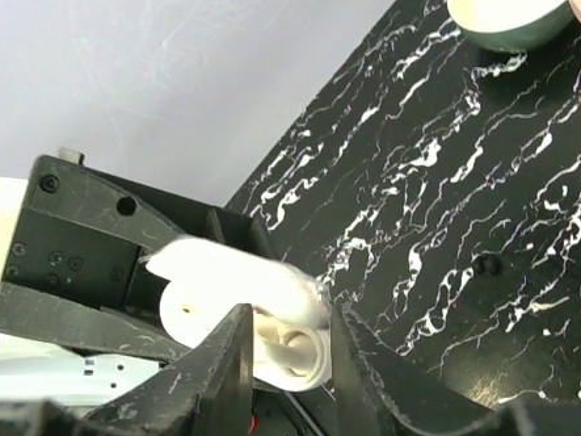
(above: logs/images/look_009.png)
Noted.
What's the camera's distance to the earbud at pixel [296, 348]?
Approx. 6.1 inches
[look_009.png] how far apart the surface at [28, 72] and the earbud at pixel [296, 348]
Approx. 23.4 inches
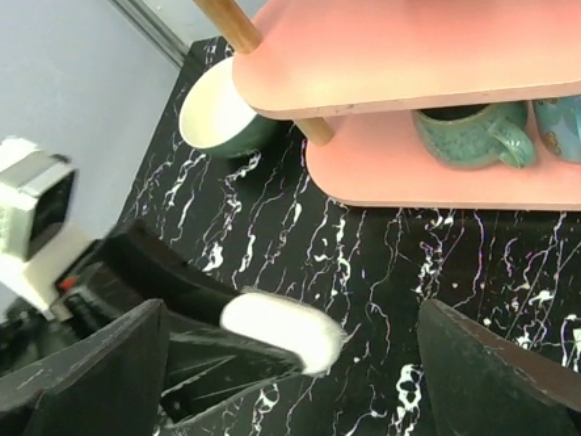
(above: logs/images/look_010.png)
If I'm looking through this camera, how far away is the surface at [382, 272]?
Approx. 22.0 inches
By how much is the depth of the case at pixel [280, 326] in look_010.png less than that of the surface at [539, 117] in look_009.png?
12.0 inches
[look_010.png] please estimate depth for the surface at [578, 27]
Approx. 13.7 inches
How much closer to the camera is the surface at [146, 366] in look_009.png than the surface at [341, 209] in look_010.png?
4.8 inches
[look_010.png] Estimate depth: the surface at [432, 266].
Approx. 21.0 inches
